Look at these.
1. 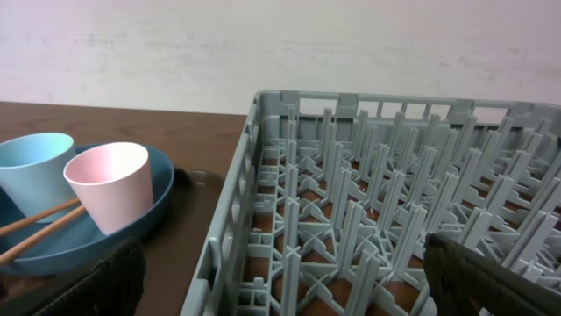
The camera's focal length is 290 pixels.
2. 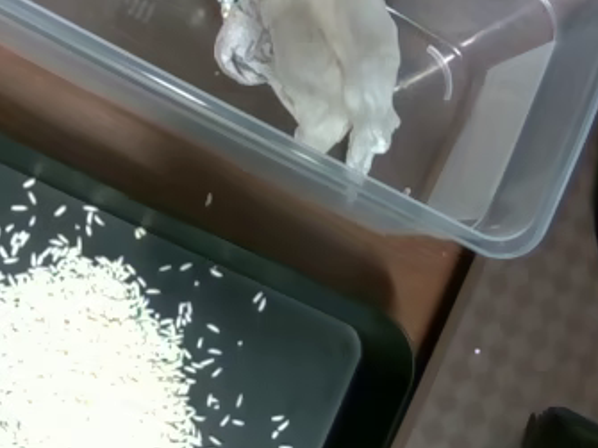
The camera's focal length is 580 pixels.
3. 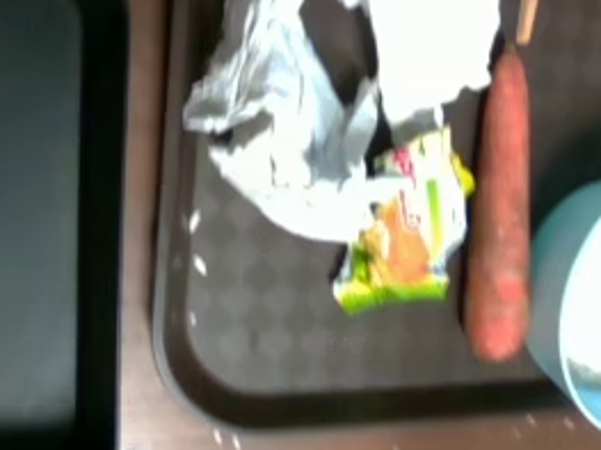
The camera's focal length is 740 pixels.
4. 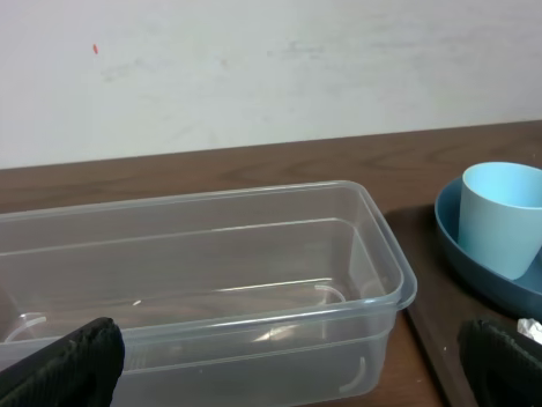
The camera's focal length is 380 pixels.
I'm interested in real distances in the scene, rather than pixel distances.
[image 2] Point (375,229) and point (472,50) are 4.3 in apart.
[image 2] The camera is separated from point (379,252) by 12.3 in.
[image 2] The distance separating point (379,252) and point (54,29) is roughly 7.5 in.
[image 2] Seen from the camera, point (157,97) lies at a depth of 8.3 in.
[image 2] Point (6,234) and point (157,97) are 4.4 in apart.
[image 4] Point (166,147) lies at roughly 23.8 in from the camera.
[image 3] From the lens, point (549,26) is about 12.6 in away.
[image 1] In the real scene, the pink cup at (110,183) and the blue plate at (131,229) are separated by 2.1 in, point to point.
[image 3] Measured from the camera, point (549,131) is 12.9 in away.
